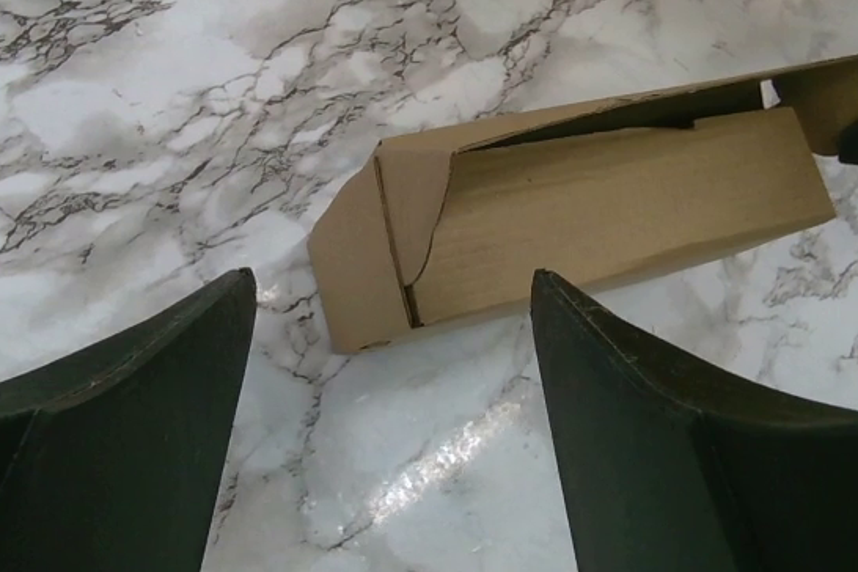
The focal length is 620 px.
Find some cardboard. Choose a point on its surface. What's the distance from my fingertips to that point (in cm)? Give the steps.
Where the fingertips would meet: pixel (391, 286), depth ≈ 14.9 cm
Cardboard: pixel (607, 192), depth ≈ 20.1 cm
Forward = object depth − fingertip depth = 20.1 − 14.9 = 5.2 cm
Right of the fingertips ≈ 6.8 cm
Down from the fingertips ≈ -2.4 cm
Straight-line distance = √(forward² + right² + down²) = √(5.2² + 6.8² + (-2.4)²) = 8.9 cm
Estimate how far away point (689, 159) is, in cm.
21.5
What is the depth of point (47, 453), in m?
0.067
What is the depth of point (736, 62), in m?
0.391
